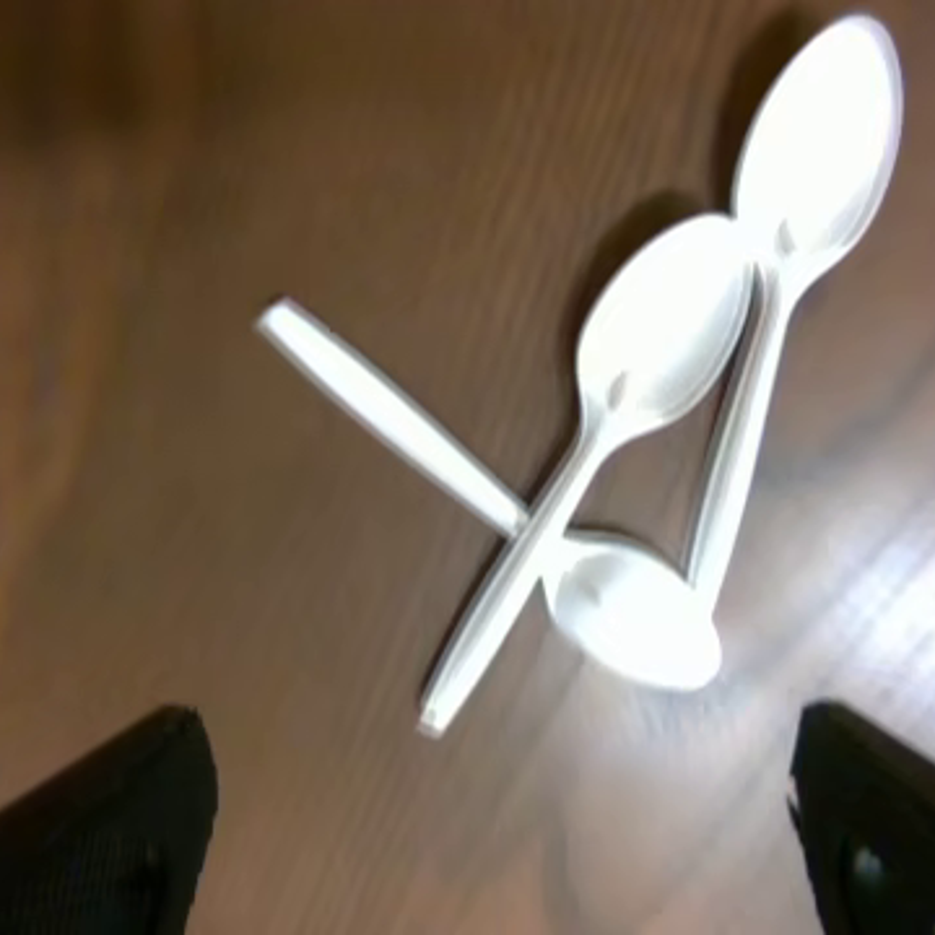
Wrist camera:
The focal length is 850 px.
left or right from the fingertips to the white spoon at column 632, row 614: right
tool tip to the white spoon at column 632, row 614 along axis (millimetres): 145
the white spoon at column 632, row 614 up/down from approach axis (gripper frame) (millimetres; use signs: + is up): -79
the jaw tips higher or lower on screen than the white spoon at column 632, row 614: lower
